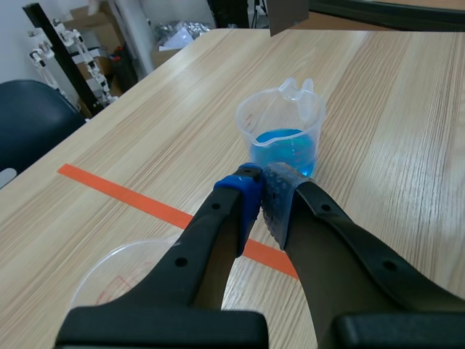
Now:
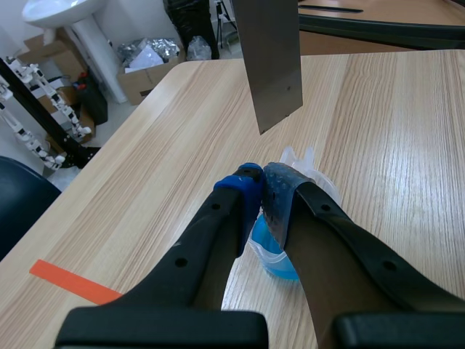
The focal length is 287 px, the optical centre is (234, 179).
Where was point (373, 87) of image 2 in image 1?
[383, 57]
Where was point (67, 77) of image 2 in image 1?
[105, 48]
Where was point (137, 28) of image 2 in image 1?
[176, 10]
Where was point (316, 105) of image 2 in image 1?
[328, 68]
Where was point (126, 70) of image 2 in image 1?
[160, 48]
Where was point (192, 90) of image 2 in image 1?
[218, 50]
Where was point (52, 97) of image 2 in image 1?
[88, 64]
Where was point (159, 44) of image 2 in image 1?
[195, 28]
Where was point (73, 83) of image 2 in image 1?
[109, 55]
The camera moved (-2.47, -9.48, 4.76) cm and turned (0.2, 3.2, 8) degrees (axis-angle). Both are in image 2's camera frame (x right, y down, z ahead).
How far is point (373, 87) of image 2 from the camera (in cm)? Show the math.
In image 1: (383, 57)
Lens distortion: small
With the camera's turn undone = (383, 57) rotated by (-0.2, -3.2, -8) degrees = (345, 43)
Parallax in y = 43 - 87 = -44 px
Pixels from centre = 43 - 179 = -136 px
Depth = (focal length × move down - pixels from centre × move ahead) / parallax = (287 × (-9.48) - (-136) × 4.76) / (-44) = (-2720.76 - (-647.36)) / (-44) = -2073.4 / (-44) = 47.1 cm
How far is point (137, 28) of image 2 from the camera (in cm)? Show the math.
In image 1: (176, 10)
Lens distortion: small
With the camera's turn undone = (176, 10) rotated by (-0.2, -3.2, -8) degrees = (136, 20)
Parallax in y = 20 - 28 = -8 px, too small to triangulate
Depth ≈ 230.7 cm
